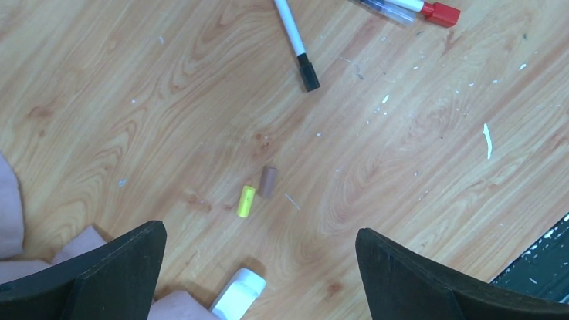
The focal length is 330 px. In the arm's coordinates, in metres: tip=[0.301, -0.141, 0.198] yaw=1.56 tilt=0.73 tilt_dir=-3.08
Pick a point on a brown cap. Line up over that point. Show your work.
Brown cap: pixel (269, 176)
Going straight down, the gripper lands at: (272, 180)
Offset right in the image ≈ -0.003 m
Offset up in the image ≈ 0.003 m
Image right, in the arm's axes = (cos(yaw), sin(yaw)) = (cos(1.56), sin(1.56)) = (0.011, 1.000)
Image up, in the arm's axes = (-sin(yaw), cos(yaw)) = (-1.000, 0.011)
Move = offset right × image right + offset up × image up = -0.003 × (0.011, 1.000) + 0.003 × (-1.000, 0.011) = (-0.003, -0.003) m
New position = tip + move = (0.301, -0.141) + (-0.003, -0.003) = (0.298, -0.144) m
Length of the move = √((-0.003)² + (-0.003)²) = 0.004 m
Lined up already (within 0.02 m)? 0.004 < 0.02, so yes
